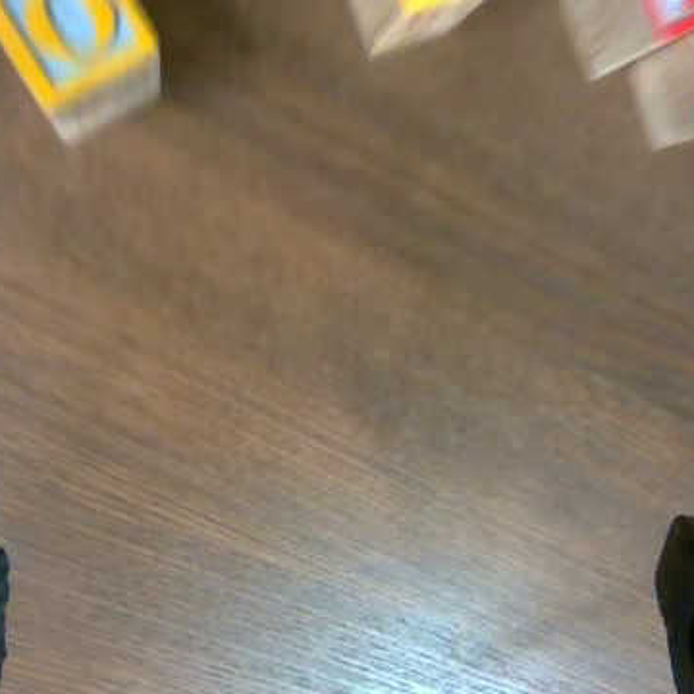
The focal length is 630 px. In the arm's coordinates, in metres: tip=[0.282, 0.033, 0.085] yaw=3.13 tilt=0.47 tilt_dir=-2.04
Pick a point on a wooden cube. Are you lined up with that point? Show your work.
Wooden cube: at (78, 45)
Where the gripper would land: (241, 449)
Offset right in the image ≈ -0.041 m
Offset up in the image ≈ 0.100 m
Image right, in the arm's axes = (cos(yaw), sin(yaw)) = (cos(3.13), sin(3.13)) = (-1.000, 0.012)
Image up, in the arm's axes = (-sin(yaw), cos(yaw)) = (-0.012, -1.000)
Move = offset right × image right + offset up × image up = -0.041 × (-1.000, 0.012) + 0.100 × (-0.012, -1.000) = (0.040, -0.100) m
Target = tip + move = (0.282, 0.033) + (0.040, -0.100) = (0.322, -0.067) m
Length of the move = √(0.040² + (-0.100)²) = 0.108 m
Lined up (within 0.02 m)? 0.108 ≥ 0.02, so no
